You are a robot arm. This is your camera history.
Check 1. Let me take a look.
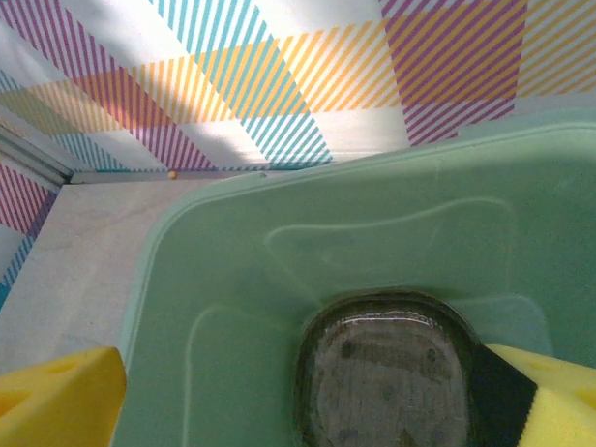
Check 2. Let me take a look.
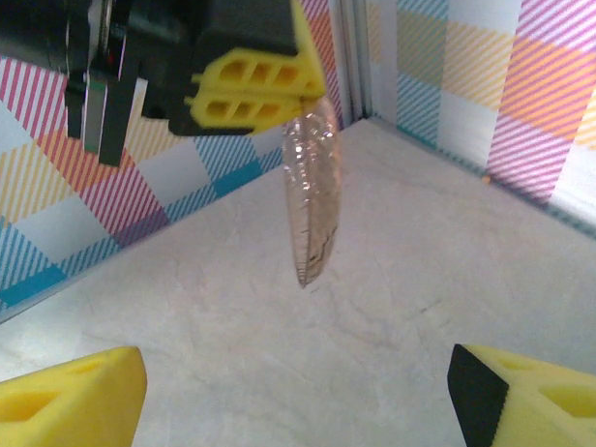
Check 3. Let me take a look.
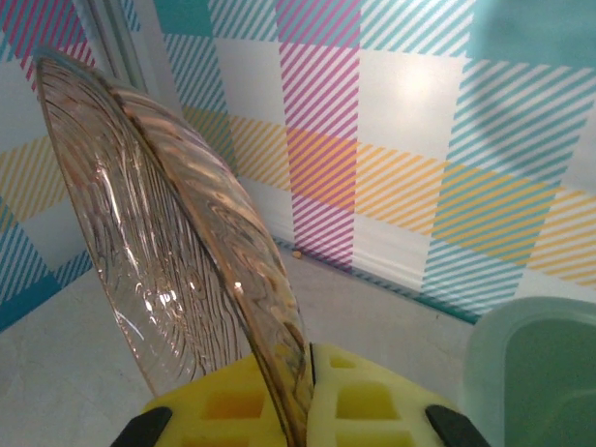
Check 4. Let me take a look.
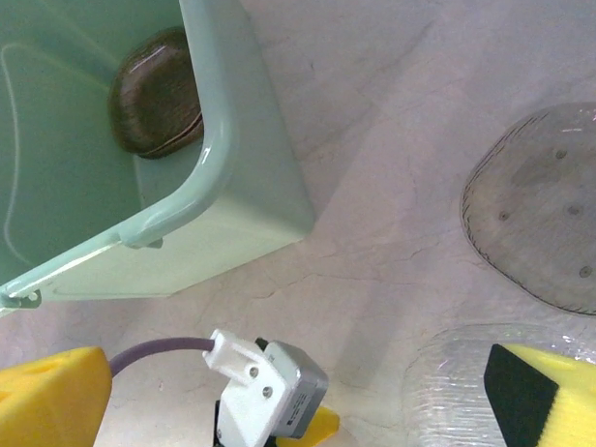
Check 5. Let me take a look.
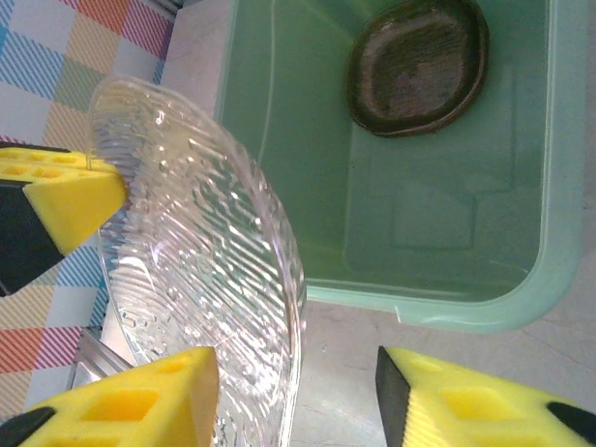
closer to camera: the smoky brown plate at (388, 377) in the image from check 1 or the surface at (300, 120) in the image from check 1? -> The smoky brown plate at (388, 377) in the image from check 1.
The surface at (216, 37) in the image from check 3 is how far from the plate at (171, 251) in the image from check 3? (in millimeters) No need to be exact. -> 347 mm.
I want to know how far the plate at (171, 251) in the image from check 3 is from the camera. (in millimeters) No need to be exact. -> 135 mm.
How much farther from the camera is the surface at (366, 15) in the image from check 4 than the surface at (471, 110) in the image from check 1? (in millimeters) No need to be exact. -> 72 mm.
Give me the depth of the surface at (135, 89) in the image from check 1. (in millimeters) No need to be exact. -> 405 mm.
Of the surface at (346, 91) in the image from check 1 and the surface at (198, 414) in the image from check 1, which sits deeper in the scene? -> The surface at (346, 91) in the image from check 1.
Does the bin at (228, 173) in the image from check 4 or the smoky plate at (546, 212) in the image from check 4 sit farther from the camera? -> The smoky plate.
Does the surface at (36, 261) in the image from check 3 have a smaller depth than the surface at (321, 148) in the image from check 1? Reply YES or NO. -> NO.
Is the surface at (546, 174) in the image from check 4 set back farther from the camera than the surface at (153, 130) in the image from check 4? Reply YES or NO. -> NO.
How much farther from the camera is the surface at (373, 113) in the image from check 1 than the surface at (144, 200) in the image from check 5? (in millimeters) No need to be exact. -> 178 mm.
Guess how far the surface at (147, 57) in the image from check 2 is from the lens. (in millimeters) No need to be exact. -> 118 mm.
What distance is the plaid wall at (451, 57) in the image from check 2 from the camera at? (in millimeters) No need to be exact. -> 464 mm.
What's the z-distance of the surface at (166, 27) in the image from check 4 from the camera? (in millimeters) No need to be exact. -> 454 mm.
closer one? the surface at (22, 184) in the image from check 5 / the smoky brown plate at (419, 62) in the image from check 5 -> The surface at (22, 184) in the image from check 5.
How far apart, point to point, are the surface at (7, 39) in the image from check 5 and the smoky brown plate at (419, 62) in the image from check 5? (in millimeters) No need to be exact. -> 672 mm.
